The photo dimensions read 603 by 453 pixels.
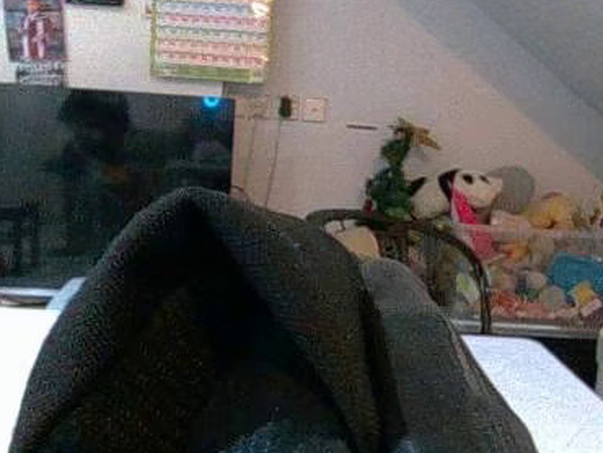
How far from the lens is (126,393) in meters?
0.068

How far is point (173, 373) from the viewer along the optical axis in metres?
0.070

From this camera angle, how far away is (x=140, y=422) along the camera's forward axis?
0.220 ft

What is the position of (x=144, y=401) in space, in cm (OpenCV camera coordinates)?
(-1.7, 1.8, 6.8)

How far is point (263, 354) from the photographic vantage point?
7.1cm

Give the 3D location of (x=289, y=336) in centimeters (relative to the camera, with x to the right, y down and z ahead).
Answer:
(-0.1, 1.2, 7.0)

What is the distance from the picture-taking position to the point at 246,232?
0.073 m

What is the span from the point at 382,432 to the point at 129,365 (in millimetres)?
27

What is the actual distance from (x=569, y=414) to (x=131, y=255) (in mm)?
618

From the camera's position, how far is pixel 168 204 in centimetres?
7.5

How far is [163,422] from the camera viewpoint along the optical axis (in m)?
0.068

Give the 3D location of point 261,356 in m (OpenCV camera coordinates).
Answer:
(-0.004, 0.014, 0.071)

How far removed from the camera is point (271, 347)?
0.233ft

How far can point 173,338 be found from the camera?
0.236 feet
